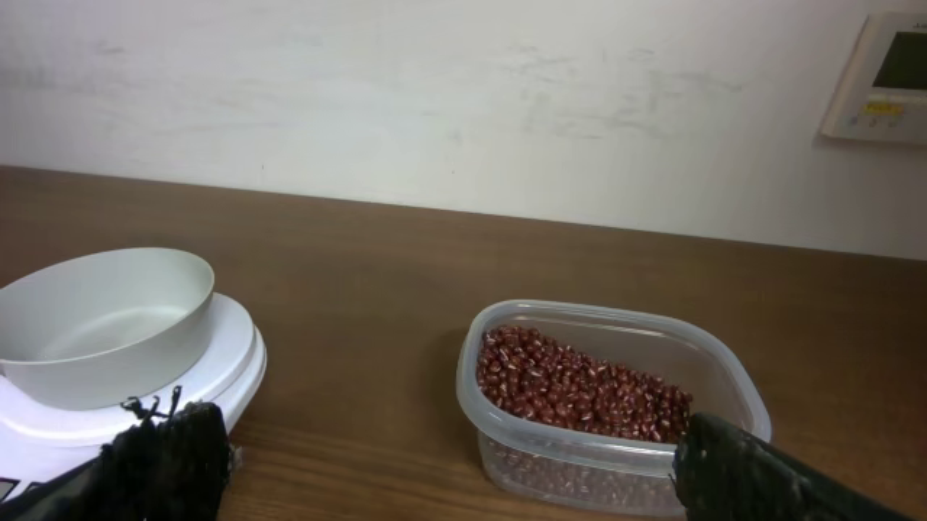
Q: What is the fingertip distance to the white bowl near 105,332? Tell me briefly.
A: 326 mm in a straight line.
Q: Align with the white scale near 52,439: left or right? Tell me briefly.
A: Left, judging by the image.
Q: how far till the fingertips are even with the white scale near 52,439
Tell me briefly.
A: About 113 mm, forward only.
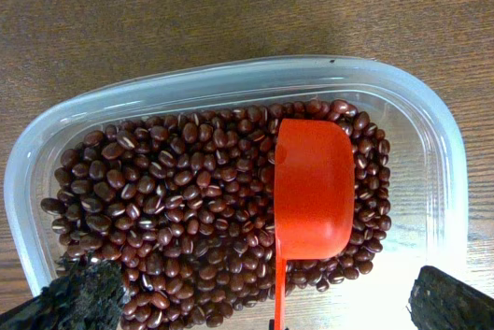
Q: What is the fingertip distance to the orange scoop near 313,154? Tell me briefly.
A: 44 mm in a straight line.
Q: Align with the bowl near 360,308: left or right? Tell me briefly.
A: Right, judging by the image.
Q: how far till the fingertips are even with the bowl
Tell me briefly.
A: About 69 mm, forward only.
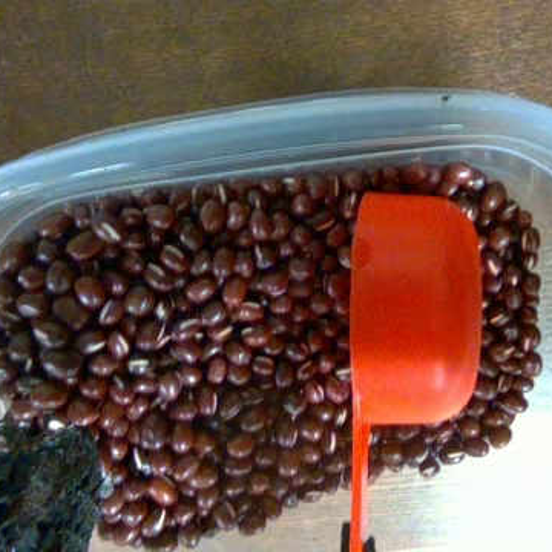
Q: What is the fingertip distance to the orange scoop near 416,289? Tell me briefly.
A: 37 mm in a straight line.
